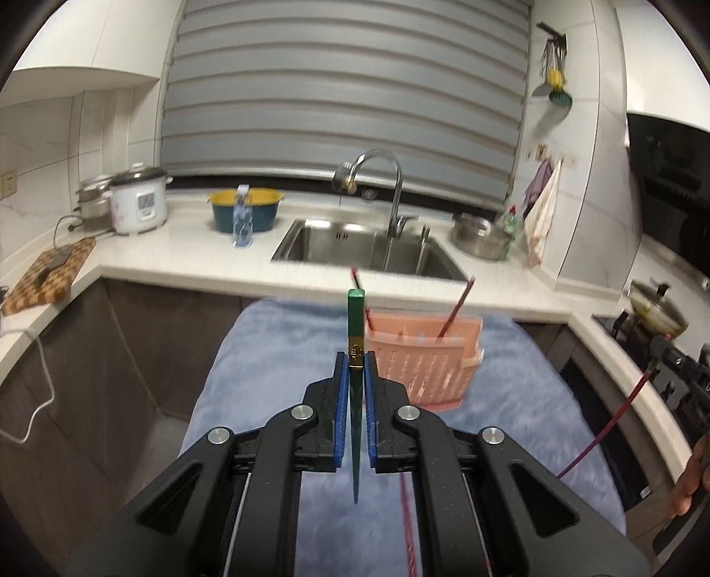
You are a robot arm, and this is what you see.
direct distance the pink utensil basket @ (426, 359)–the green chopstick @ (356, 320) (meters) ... 0.278
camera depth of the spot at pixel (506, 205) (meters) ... 1.141
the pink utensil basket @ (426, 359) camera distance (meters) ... 0.356
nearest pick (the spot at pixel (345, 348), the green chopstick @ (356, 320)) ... green chopstick @ (356, 320)
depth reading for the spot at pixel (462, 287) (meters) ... 0.723
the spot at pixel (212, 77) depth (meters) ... 0.794
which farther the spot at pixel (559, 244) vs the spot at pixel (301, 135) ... spot at pixel (301, 135)
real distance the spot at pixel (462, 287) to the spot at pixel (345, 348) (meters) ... 0.394
